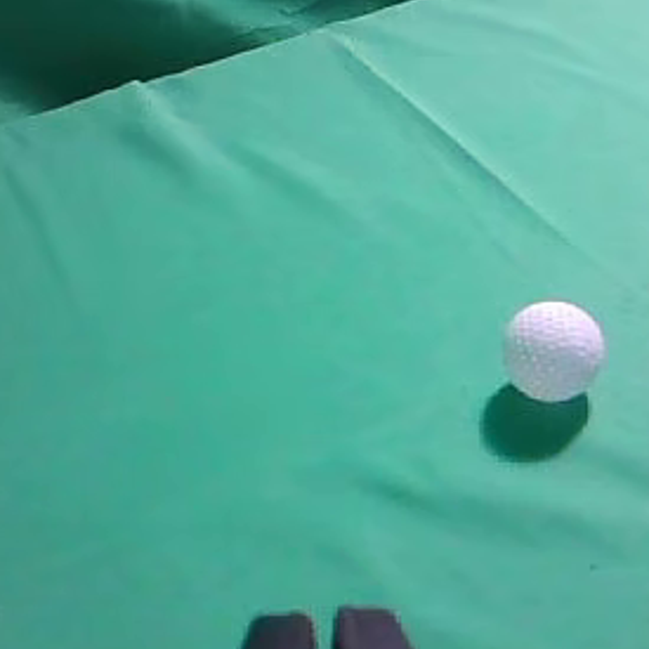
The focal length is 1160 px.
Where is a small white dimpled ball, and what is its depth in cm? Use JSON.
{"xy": [555, 345], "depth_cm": 44.9}
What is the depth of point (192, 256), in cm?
58.5
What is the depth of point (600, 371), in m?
0.48
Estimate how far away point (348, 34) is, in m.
0.75
